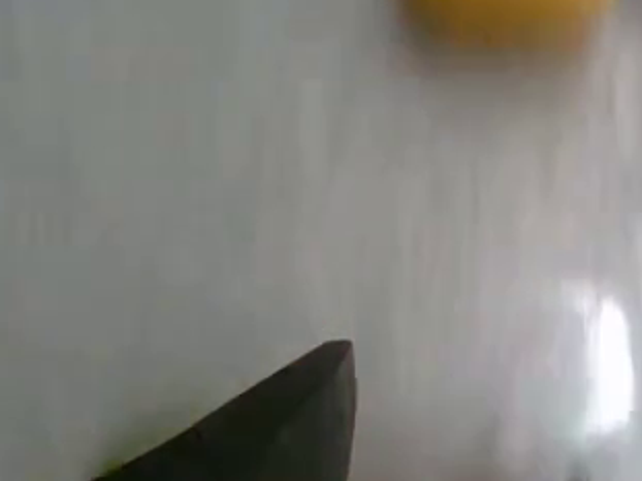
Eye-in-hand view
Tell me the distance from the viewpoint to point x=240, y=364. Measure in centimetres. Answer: 22.8 cm
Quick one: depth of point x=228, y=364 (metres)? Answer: 0.229 m
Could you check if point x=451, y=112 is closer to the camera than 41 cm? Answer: yes
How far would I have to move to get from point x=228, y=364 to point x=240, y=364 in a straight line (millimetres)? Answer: 4 mm
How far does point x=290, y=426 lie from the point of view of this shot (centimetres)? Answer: 7.9 cm
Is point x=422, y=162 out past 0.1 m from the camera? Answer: yes
